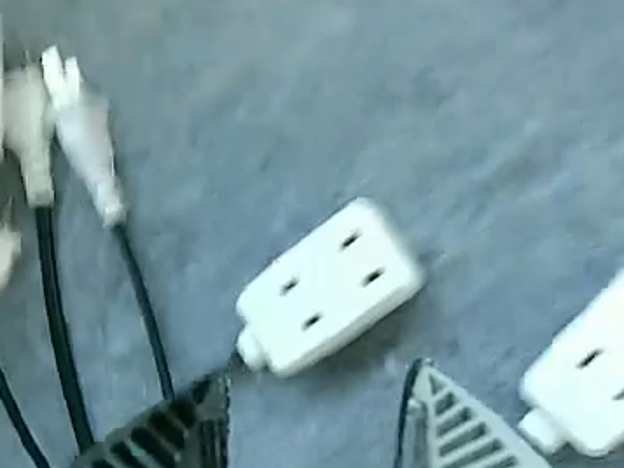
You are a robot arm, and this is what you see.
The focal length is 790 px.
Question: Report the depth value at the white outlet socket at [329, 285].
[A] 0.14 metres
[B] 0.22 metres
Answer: [B]

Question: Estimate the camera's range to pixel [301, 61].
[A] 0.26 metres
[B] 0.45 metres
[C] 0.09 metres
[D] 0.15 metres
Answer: [A]

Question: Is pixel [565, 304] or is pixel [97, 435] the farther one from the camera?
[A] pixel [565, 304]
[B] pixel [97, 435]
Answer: [B]

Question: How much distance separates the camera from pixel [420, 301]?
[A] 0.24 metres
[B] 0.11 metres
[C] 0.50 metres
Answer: [A]

